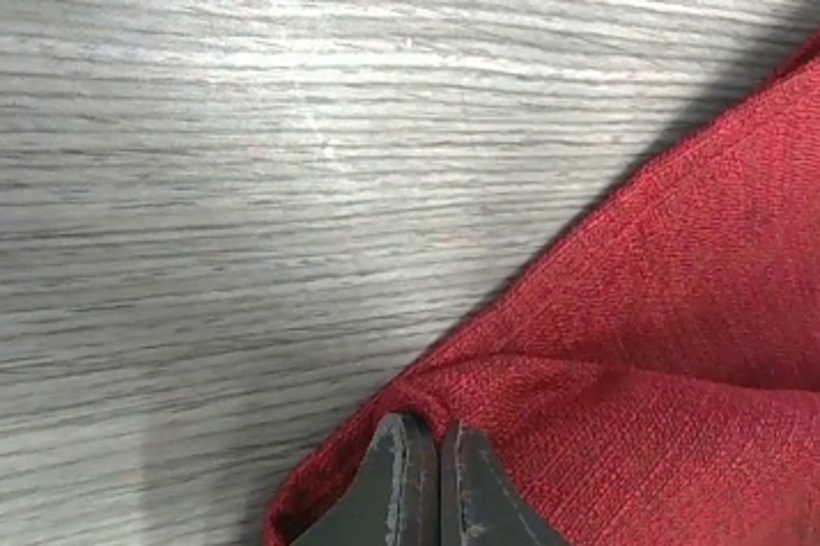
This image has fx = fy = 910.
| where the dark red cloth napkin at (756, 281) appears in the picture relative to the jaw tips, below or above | Above. |
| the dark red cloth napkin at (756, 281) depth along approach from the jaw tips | 2.0 in. |
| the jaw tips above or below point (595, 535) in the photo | Above. |
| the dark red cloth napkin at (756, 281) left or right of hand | Right. |
